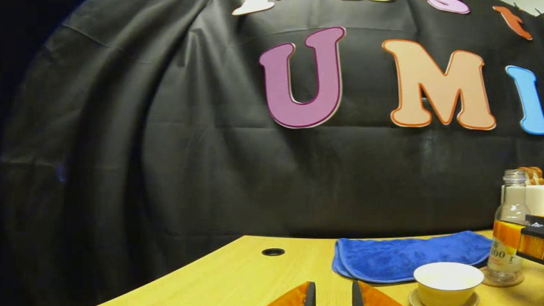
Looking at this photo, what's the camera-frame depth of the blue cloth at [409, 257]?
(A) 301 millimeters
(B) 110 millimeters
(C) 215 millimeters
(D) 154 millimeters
(A)
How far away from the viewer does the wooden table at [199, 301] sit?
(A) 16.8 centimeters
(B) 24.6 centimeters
(B)
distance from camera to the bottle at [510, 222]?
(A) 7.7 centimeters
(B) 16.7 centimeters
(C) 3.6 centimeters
(B)
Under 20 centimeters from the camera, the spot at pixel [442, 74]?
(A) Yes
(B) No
(B)
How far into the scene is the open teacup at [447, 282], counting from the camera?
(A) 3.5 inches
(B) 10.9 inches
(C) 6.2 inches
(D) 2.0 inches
(C)
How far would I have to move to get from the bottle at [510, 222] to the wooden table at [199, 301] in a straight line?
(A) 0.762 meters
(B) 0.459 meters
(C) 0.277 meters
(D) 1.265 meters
(B)
